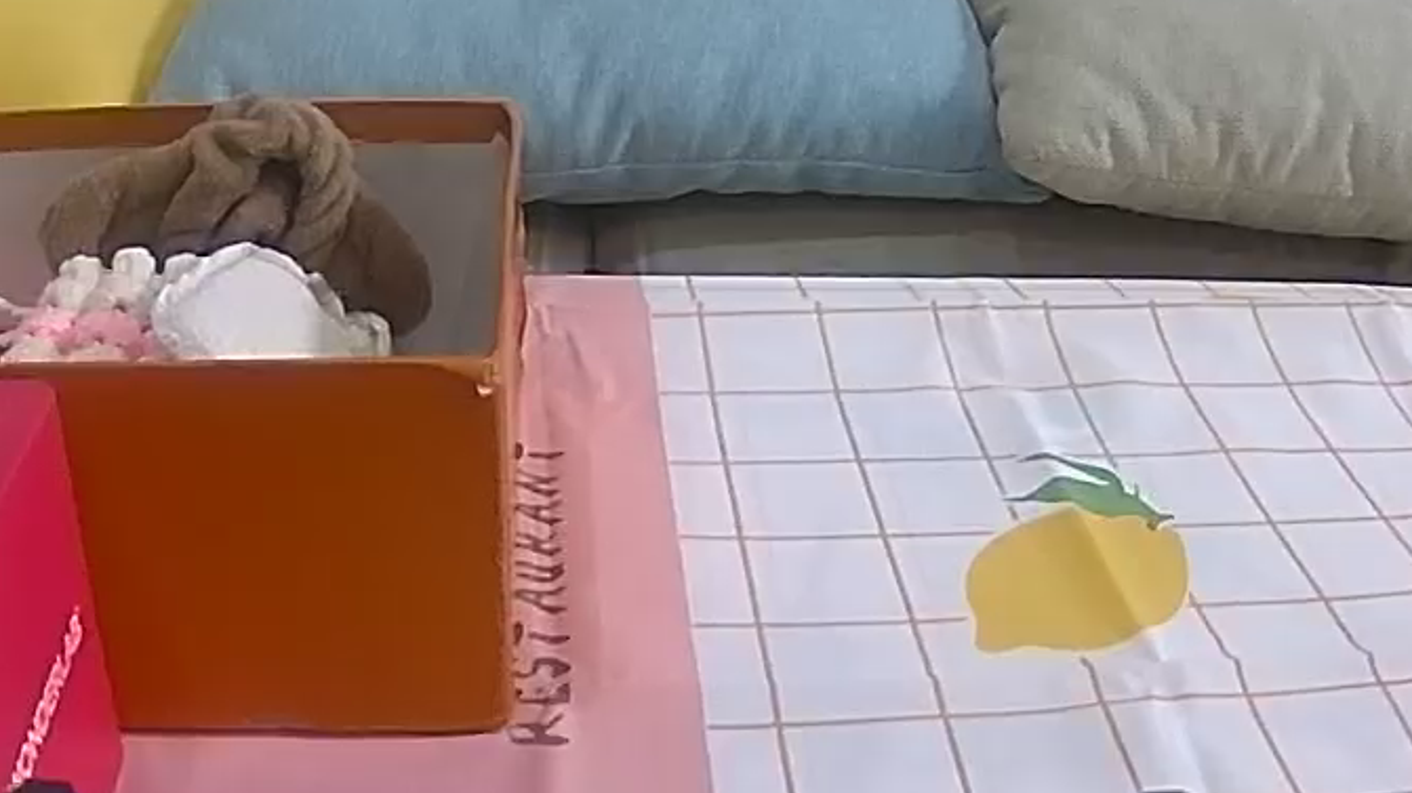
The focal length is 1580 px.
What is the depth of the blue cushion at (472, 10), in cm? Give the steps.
Real span ≈ 38.5 cm
Opposite edges: (197, 8), (974, 16)
Apparent span = √((974 - 197)² + (16 - 8)²) = 777 px
Depth = focal length · real span / apparent span = 1580 · 38.5 / 777 = 78.3 cm
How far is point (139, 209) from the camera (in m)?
0.50
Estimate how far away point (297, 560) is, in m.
0.39
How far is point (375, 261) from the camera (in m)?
0.54
